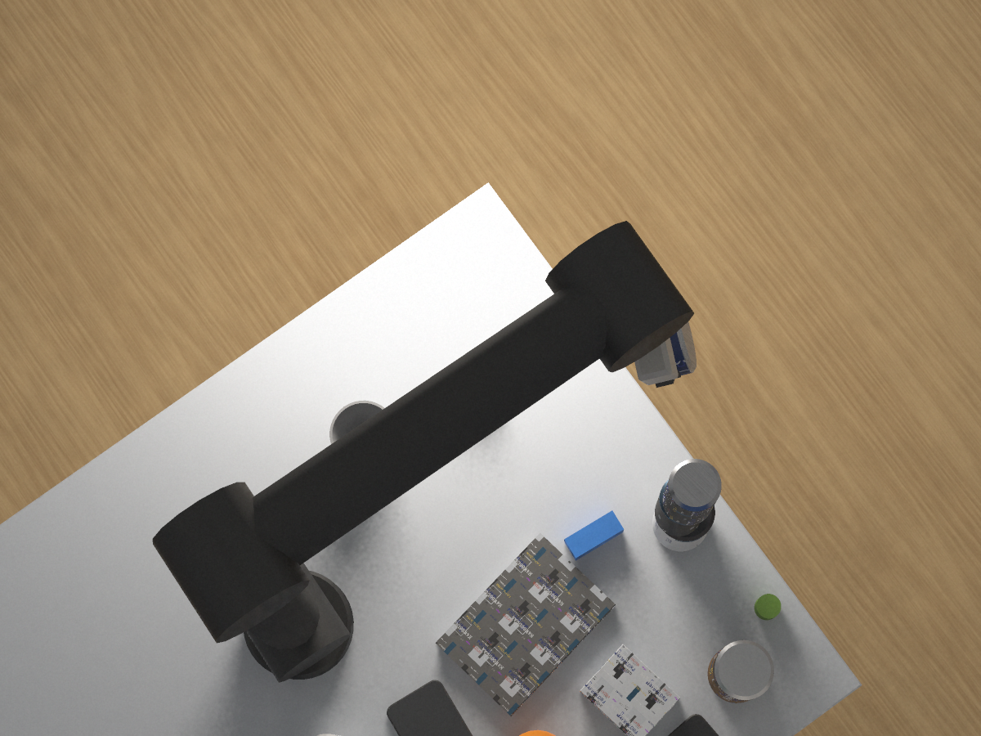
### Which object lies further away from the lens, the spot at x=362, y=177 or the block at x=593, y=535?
the spot at x=362, y=177

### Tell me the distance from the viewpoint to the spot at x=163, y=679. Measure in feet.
approx. 8.0 feet

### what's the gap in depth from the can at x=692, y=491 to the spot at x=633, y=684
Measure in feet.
approx. 1.1 feet

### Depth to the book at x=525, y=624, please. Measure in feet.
approx. 8.0 feet

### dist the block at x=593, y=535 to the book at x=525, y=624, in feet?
approx. 0.4 feet

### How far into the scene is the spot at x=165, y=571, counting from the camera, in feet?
approx. 8.1 feet

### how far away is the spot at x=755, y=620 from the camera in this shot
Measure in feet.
approx. 8.0 feet

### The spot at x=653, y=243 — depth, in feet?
approx. 10.9 feet

